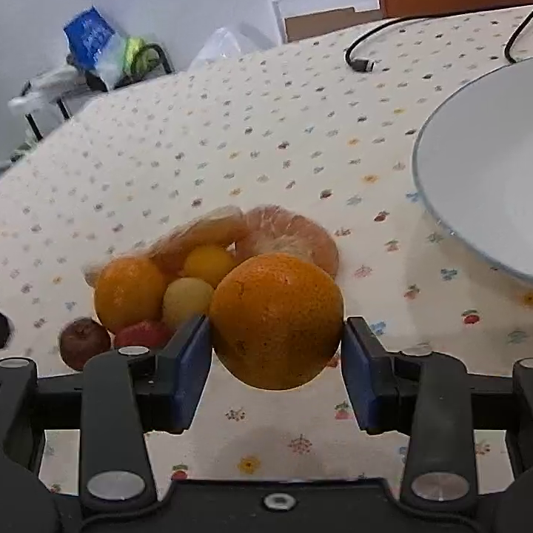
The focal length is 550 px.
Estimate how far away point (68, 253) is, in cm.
34.2
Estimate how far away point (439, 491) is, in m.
0.056
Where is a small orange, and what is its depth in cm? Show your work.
Location: (277, 308)
Endpoints: (276, 253), (276, 389)
Size in the image = 389 - 253 = 136 px
Real size: about 3.5 cm
Depth = focal length * real size / size in the image = 550 * 3.5 / 136 = 14.2 cm
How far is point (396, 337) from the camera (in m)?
0.206
